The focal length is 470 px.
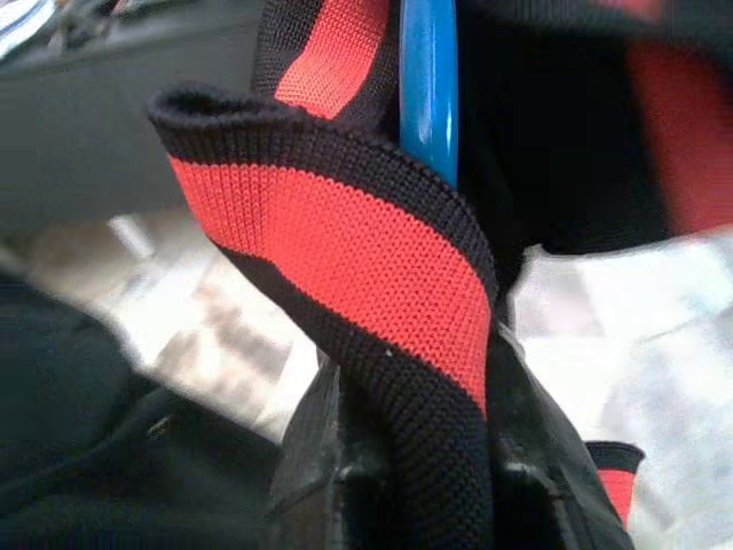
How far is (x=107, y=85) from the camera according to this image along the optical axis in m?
0.85

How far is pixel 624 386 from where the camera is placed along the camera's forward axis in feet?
2.90

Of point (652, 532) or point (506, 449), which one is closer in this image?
point (506, 449)

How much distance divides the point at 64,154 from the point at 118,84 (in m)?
0.21

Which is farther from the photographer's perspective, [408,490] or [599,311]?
[599,311]

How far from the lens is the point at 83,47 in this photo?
2.694 feet

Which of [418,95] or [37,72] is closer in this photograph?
[418,95]

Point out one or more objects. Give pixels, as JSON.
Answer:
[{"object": "blue hanger", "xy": [428, 80]}]

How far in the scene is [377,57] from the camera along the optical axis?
0.09 meters

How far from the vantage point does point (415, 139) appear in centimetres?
6.9

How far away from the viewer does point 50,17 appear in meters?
0.85

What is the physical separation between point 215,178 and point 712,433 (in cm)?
101.5

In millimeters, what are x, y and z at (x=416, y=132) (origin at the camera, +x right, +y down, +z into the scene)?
(7, -22, 69)

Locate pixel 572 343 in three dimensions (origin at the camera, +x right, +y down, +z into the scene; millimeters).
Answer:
(420, 141, 961)

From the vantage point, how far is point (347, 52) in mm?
90

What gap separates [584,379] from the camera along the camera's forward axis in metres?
0.91

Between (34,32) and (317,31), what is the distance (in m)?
1.06
